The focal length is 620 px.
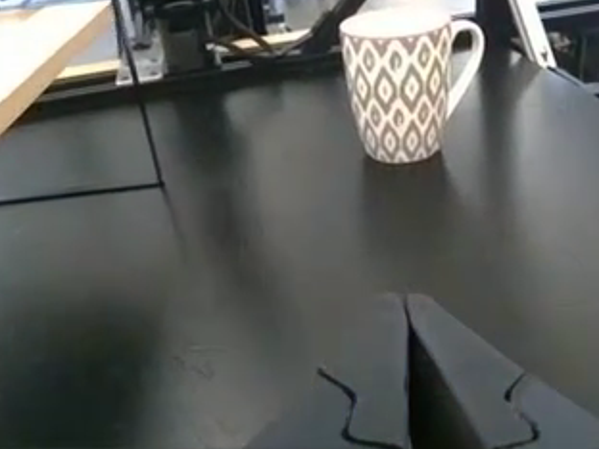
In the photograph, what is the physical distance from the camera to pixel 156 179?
0.524 m

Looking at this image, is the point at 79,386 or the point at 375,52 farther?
the point at 375,52

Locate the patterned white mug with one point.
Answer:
(398, 87)

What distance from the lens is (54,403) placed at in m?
0.328

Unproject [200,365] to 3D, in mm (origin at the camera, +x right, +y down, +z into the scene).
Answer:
(-52, 75, 336)

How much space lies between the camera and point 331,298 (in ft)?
1.202

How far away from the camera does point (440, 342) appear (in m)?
0.082

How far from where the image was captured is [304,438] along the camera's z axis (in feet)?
0.195

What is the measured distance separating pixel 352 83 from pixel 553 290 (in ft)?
0.735

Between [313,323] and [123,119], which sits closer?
[313,323]

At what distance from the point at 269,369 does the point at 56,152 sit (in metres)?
0.374

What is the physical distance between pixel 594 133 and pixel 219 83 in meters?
0.396

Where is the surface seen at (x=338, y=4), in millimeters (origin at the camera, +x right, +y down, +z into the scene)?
(45, -248, 697)

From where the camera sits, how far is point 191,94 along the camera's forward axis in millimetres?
678

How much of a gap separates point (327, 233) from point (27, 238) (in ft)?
0.735

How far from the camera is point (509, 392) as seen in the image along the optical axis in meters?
0.067

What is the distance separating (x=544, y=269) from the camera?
1.183ft

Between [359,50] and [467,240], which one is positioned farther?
[359,50]
